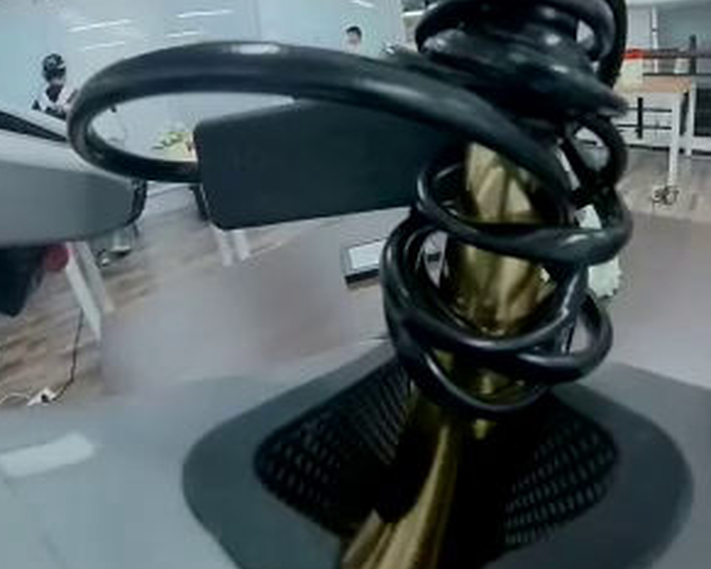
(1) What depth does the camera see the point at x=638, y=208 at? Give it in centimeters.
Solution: 179.8 cm.
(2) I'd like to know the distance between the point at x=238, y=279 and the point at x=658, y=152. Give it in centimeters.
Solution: 356.5 cm.
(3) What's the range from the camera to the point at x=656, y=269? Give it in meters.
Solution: 0.376 m.
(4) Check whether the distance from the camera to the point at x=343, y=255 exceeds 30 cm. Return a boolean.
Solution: True
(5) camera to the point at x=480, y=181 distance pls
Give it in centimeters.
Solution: 6.6 cm.
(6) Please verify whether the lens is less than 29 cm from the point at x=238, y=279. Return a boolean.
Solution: False
